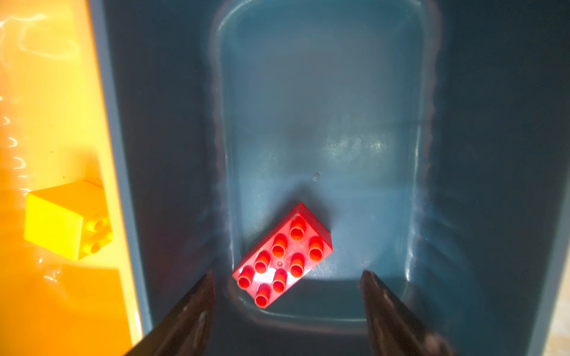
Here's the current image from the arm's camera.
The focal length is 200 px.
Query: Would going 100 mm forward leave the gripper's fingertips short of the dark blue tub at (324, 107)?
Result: No.
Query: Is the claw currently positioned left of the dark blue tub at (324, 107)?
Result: Yes.
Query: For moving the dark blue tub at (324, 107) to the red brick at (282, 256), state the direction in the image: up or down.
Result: Down.
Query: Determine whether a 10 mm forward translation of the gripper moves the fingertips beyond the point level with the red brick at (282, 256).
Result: No.
